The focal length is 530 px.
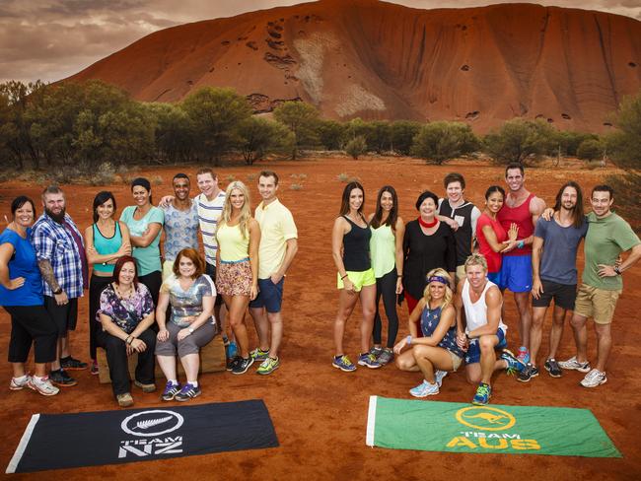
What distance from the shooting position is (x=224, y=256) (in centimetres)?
551

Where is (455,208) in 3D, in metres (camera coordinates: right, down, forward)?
(1.47, -0.35, 5.79)

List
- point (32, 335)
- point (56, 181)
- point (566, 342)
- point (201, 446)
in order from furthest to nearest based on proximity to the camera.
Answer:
1. point (56, 181)
2. point (566, 342)
3. point (32, 335)
4. point (201, 446)

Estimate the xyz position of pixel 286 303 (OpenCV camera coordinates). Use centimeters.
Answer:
(-55, 101, 855)

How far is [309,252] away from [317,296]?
2.92 meters

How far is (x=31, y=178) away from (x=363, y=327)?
1004 inches

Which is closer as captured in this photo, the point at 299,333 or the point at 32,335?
the point at 32,335

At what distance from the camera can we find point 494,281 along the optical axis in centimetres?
589

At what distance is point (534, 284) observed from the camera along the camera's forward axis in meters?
5.63

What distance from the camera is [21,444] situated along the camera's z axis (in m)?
4.31

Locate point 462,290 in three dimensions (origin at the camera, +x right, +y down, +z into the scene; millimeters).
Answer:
(1477, 520, 5543)

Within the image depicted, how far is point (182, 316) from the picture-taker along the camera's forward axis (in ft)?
17.9

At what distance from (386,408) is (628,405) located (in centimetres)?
233

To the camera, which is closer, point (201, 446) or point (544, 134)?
point (201, 446)

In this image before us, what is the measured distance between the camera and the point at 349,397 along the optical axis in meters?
5.26

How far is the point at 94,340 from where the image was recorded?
566cm

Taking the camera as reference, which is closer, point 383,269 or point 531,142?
point 383,269

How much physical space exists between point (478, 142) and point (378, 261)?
158 ft

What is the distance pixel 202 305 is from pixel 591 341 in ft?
16.3

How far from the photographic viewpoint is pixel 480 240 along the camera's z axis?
5.79 m

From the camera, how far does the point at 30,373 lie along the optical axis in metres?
5.87

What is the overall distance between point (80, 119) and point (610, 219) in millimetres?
30195

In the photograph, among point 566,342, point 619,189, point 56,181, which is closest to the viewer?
point 566,342
